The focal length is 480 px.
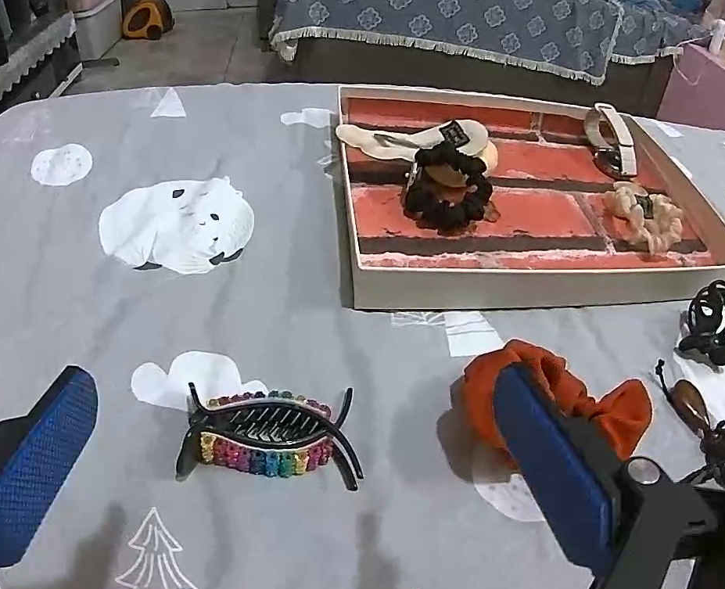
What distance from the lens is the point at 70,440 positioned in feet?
0.30

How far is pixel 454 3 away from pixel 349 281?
149.4 centimetres

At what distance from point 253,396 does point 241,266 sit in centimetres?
10.2

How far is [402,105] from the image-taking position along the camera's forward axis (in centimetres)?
42.8

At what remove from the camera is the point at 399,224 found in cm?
33.5

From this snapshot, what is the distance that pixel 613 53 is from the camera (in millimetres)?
1567

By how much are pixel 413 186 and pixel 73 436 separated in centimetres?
28.6

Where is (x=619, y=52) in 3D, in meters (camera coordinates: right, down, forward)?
(1.071, -0.906, 1.560)

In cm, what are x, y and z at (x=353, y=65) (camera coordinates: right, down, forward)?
(-1.6, -78.1, 153.0)

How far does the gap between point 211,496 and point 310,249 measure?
17.0 centimetres

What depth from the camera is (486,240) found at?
1.089 ft

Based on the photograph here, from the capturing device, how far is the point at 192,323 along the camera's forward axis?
258mm

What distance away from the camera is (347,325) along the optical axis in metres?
0.27

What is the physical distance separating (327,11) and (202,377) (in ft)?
4.82

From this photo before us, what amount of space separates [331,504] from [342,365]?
0.08m

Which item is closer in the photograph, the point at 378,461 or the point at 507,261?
the point at 378,461

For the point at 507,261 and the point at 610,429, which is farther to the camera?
the point at 507,261

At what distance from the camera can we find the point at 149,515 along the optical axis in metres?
0.18

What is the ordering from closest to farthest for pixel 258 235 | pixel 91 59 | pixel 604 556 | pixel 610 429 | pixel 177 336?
pixel 604 556, pixel 610 429, pixel 177 336, pixel 258 235, pixel 91 59

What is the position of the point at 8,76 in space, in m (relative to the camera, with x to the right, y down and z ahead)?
(-1.385, -0.840, 1.390)

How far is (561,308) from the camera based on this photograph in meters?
0.29

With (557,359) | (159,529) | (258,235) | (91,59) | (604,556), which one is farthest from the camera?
(91,59)

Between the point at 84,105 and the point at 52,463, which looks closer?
the point at 52,463
